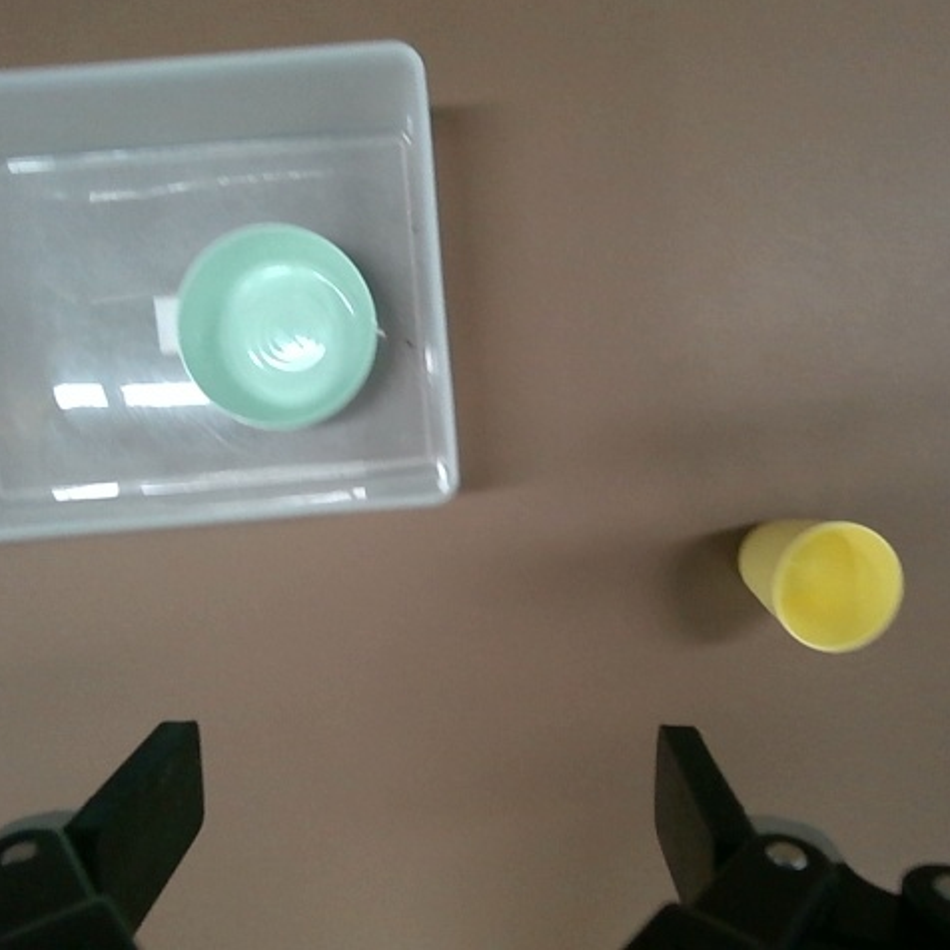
To keep clear of the yellow cup, which way should the gripper head, left or right, from the camera's view?
a. left
b. right
a
Would lifting the yellow cup straight up in the picture leave it on the right side of the image?
a. yes
b. no
a
